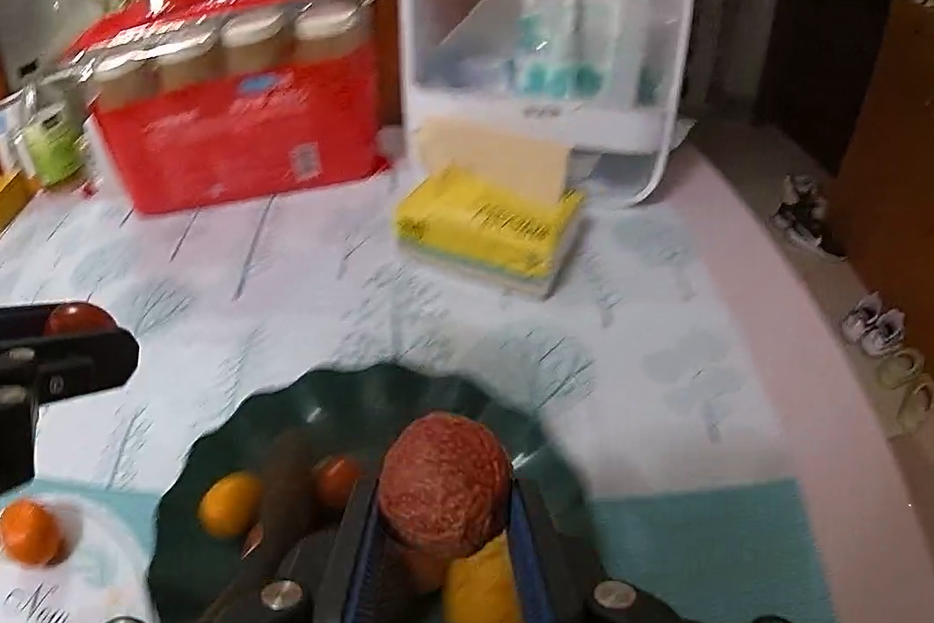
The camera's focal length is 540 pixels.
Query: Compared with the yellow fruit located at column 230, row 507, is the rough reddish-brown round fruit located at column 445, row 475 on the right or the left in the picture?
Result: right
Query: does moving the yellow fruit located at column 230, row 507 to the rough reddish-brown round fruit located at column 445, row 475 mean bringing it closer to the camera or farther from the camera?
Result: closer
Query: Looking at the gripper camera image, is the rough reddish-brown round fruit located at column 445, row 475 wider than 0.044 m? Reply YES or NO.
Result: NO
